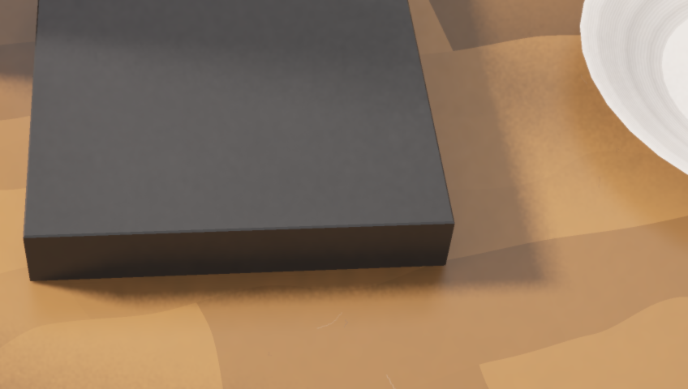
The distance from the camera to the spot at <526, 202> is 67 centimeters.
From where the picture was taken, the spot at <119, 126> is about 64 centimeters away.
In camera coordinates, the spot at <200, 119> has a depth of 65 centimeters.
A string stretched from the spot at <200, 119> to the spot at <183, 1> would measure 9 centimeters.
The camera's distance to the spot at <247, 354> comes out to 60 centimeters.
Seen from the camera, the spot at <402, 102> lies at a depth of 67 centimeters.
